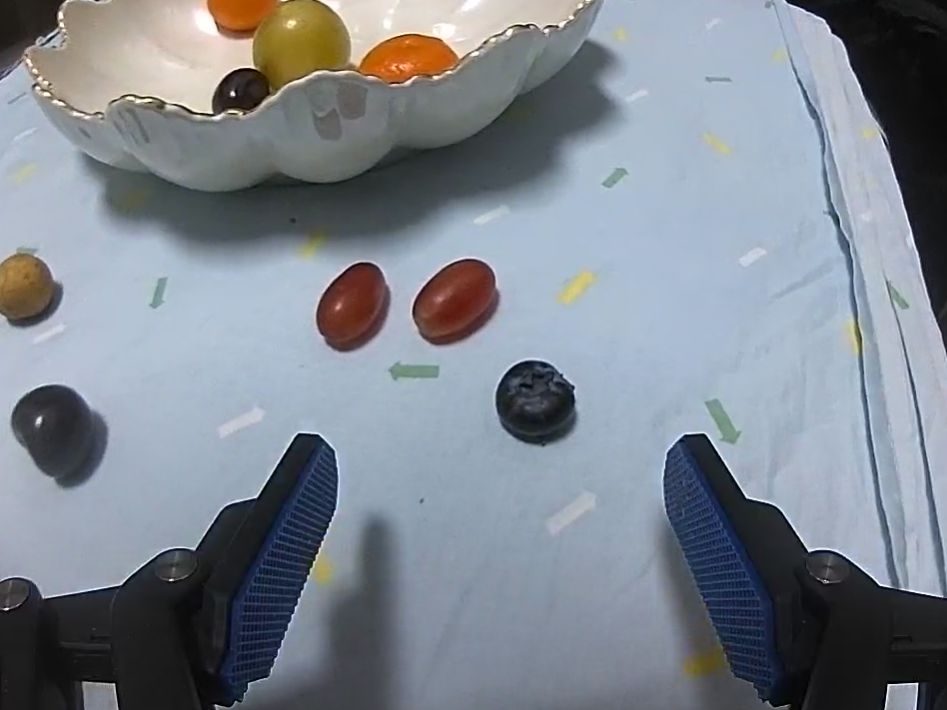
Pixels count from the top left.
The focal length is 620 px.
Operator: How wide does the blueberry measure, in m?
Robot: 0.021
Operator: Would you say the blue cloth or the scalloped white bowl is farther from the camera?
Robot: blue cloth
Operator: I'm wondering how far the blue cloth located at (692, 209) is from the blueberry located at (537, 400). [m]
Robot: 0.111
